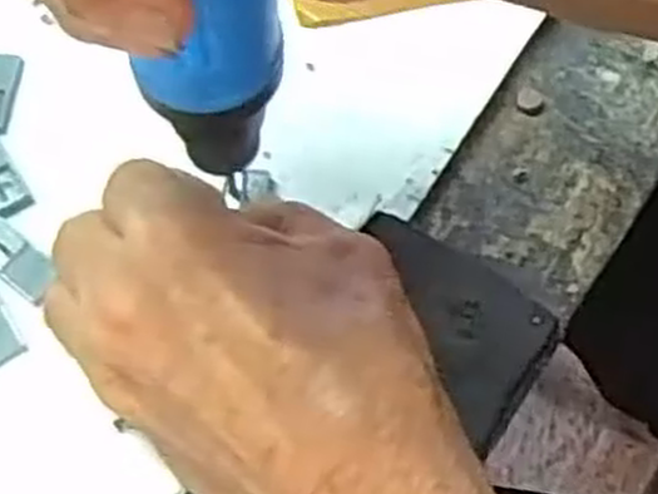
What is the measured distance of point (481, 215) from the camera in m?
0.286

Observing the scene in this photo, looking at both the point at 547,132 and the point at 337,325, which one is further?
the point at 547,132

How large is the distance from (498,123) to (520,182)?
0.067 ft

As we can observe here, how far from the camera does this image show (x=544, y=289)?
0.895 feet

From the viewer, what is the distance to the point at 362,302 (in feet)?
0.696

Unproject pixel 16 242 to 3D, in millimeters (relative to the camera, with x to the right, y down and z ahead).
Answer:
(-87, -1, 277)

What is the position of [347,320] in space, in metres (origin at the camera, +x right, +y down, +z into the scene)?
(0.004, 0.015, 0.207)

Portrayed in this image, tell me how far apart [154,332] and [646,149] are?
165mm

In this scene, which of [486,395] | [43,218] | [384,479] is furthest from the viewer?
[43,218]

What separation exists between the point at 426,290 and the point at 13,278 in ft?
0.370

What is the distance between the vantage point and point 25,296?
0.271 meters

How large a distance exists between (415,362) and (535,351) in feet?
0.202

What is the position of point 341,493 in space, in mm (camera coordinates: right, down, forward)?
(2, 47, 194)

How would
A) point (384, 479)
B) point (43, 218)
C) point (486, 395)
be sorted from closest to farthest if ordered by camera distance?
1. point (384, 479)
2. point (486, 395)
3. point (43, 218)

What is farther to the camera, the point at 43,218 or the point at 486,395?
the point at 43,218

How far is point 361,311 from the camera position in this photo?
21.0 centimetres

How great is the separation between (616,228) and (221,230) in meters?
0.129

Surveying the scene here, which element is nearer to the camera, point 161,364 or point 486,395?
point 161,364

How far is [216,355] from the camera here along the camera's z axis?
7.86 inches

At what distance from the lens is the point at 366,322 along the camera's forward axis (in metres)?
0.207

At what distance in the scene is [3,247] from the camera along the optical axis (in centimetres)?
27.6

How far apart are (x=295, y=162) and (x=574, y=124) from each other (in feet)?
0.278

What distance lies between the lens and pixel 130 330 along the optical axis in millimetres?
205
